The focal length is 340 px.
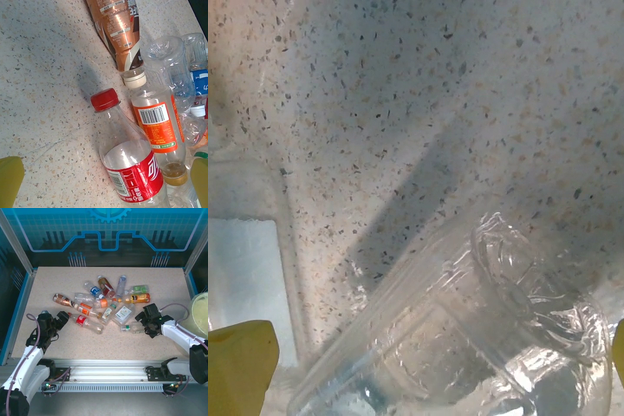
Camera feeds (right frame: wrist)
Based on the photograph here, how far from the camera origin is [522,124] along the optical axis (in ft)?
0.373

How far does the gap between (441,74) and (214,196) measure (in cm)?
14.7

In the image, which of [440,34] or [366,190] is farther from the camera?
[366,190]

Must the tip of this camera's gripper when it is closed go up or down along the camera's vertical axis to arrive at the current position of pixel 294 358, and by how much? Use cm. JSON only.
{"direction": "down", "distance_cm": 4.9}

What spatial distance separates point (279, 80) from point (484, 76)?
0.095 meters

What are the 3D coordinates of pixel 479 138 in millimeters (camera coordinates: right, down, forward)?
(23, -25, 121)

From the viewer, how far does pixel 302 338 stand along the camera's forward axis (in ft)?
0.613

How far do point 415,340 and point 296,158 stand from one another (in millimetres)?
100

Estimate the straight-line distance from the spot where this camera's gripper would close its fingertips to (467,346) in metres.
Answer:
0.051

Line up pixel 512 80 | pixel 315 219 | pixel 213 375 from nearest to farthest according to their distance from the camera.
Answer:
pixel 213 375
pixel 512 80
pixel 315 219

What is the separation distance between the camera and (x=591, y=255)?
0.365ft

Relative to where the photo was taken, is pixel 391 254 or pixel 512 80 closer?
pixel 512 80

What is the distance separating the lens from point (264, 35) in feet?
0.512

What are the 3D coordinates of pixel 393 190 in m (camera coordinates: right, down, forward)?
(-0.009, -0.007, 0.142)

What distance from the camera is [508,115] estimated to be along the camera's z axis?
0.115m

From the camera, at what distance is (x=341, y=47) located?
140mm

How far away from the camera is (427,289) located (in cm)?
14.2

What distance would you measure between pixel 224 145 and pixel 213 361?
141mm

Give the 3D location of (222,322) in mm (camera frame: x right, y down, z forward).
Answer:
(-120, 72, 217)

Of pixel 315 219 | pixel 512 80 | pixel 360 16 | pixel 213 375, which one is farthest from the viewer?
pixel 315 219

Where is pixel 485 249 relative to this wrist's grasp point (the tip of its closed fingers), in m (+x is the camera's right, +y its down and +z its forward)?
(0.019, -0.020, 0.036)

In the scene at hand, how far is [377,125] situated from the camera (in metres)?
0.139

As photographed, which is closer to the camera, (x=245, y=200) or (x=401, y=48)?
(x=401, y=48)

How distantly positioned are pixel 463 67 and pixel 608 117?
51 mm

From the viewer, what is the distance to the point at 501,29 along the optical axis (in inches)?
4.36

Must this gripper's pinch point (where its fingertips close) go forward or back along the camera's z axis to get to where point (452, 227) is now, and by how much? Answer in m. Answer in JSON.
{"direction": "forward", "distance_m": 0.041}
